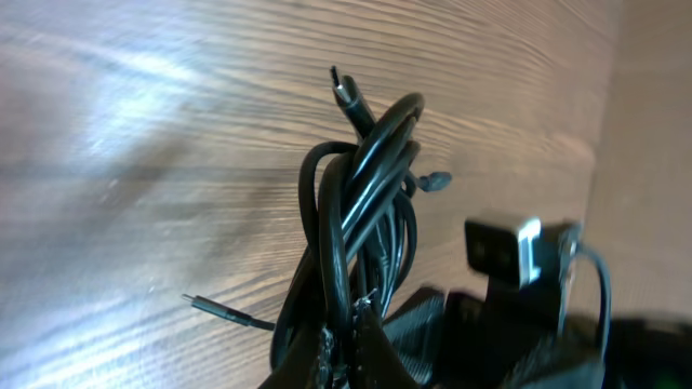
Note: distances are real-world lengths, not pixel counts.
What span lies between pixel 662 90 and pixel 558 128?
263 millimetres

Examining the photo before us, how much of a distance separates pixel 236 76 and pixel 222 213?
4.13 inches

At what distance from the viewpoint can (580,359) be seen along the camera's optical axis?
6.96 inches

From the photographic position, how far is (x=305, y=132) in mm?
307

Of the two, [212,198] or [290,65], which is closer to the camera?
[212,198]

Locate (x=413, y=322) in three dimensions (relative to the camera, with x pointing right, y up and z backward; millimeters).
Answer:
(45, -86, -237)

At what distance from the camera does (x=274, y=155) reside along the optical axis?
0.960 ft

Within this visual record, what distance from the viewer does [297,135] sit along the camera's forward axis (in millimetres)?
303

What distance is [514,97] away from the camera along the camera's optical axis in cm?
51.5

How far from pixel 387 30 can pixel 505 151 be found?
285mm

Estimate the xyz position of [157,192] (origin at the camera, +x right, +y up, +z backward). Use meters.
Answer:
(-0.131, 0.002, -0.242)

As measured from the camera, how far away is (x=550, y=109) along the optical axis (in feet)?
1.962

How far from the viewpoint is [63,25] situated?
7.77 inches

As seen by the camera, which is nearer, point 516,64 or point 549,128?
point 516,64

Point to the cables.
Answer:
(357, 205)

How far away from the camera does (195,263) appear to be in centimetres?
26.7

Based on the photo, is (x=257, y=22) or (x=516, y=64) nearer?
(x=257, y=22)

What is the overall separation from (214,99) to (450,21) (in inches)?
11.40
